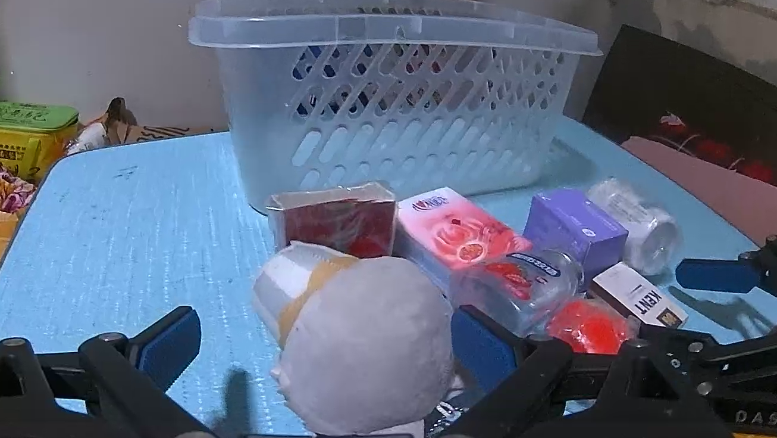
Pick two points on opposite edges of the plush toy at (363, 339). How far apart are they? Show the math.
Actual size ≈ 6.2 cm
Edge pixels: (273, 338), (452, 340)
Size in pixels = √((452 − 273)² + (340 − 338)²) = 179 px
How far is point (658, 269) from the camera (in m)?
0.206
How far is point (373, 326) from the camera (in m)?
0.133
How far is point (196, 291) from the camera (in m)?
0.222
